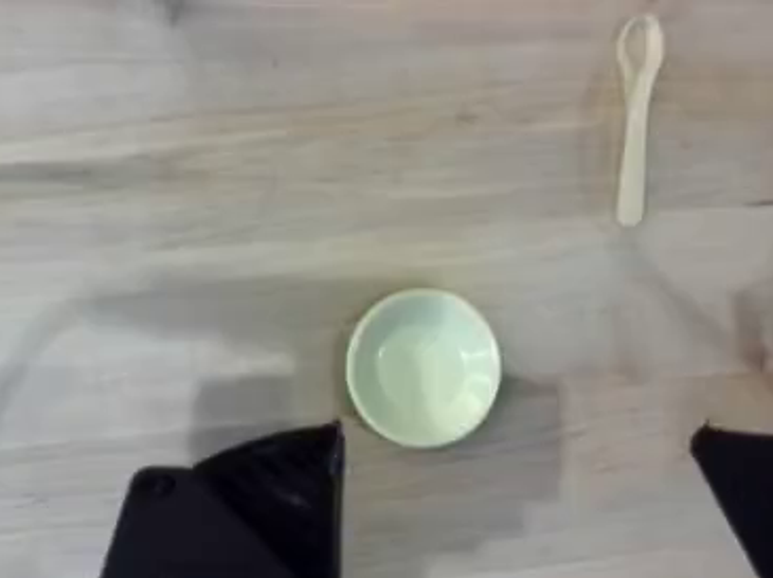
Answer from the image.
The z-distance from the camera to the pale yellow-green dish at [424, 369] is 0.398m.
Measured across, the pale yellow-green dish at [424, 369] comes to 0.081m.
